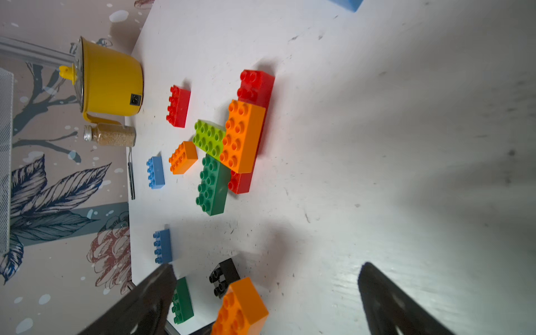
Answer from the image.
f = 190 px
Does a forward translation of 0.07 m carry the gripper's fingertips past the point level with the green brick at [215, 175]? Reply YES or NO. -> NO
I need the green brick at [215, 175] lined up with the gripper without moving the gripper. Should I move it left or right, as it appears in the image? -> right
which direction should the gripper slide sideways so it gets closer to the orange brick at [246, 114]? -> left
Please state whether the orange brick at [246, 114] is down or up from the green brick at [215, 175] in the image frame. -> up
